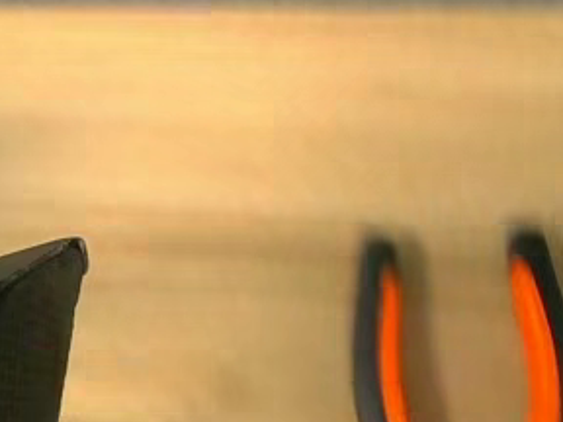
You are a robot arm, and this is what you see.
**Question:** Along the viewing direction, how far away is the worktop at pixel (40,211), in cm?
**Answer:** About 29.2 centimeters.

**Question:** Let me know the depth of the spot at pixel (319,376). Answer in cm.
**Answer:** About 24.4 centimeters.

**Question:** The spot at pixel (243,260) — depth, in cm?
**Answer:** About 27.0 centimeters.

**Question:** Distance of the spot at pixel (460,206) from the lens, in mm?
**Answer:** About 269 millimeters.

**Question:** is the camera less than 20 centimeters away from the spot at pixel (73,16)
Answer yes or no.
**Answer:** No.

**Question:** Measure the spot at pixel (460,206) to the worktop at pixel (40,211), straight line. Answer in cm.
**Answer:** About 15.6 centimeters.

